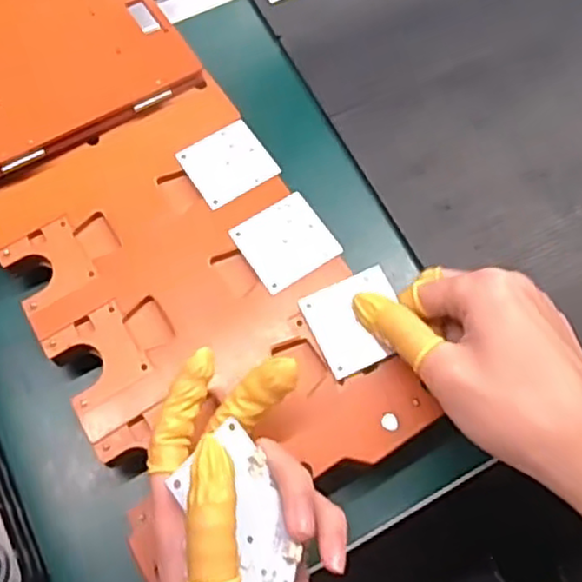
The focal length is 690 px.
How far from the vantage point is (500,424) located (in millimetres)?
319

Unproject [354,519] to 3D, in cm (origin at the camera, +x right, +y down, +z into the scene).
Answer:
(3.1, 11.4, 37.9)

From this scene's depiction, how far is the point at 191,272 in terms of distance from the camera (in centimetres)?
37.6

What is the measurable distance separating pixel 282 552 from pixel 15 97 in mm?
282

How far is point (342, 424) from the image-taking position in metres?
0.35

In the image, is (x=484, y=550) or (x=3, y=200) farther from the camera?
(x=484, y=550)

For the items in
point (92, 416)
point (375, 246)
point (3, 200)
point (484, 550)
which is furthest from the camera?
point (484, 550)

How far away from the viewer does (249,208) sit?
389 millimetres

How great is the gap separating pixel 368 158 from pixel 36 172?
0.685 feet

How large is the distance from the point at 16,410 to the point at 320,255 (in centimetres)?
18.6

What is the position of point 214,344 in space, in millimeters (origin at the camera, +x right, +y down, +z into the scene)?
(-41, 26, 365)

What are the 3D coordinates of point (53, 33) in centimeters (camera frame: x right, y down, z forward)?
(-15.1, -16.3, 40.3)

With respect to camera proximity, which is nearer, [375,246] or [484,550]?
[375,246]

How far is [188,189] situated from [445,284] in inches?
5.97

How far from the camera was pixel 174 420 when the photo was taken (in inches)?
12.19

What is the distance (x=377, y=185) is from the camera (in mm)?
438

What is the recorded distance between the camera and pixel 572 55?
46.7 centimetres

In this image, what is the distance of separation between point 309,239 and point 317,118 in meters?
0.11

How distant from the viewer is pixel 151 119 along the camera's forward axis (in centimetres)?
40.1

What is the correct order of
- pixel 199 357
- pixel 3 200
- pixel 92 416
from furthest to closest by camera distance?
pixel 3 200, pixel 92 416, pixel 199 357

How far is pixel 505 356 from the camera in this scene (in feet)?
1.05

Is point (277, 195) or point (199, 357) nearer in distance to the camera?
point (199, 357)

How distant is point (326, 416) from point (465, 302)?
88 mm
